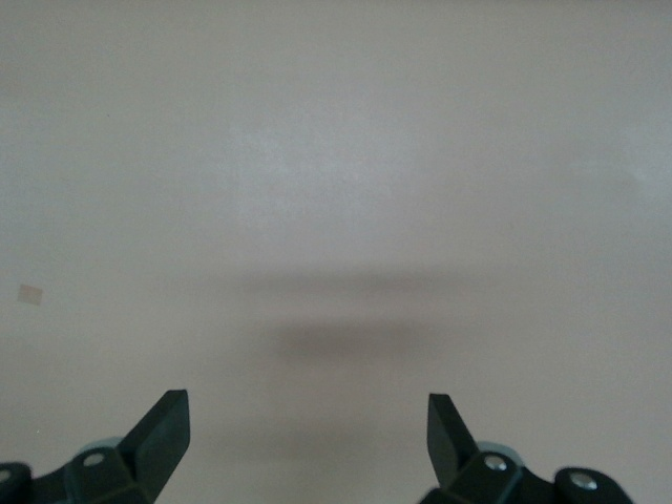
Give the depth of pixel (245, 71) relative to the camera. -> 52.4 centimeters
What's the distance to pixel (595, 34) from the camera position? -> 53.5 centimeters
Pixel (159, 371) is how far from the camera? -> 55.7 centimeters
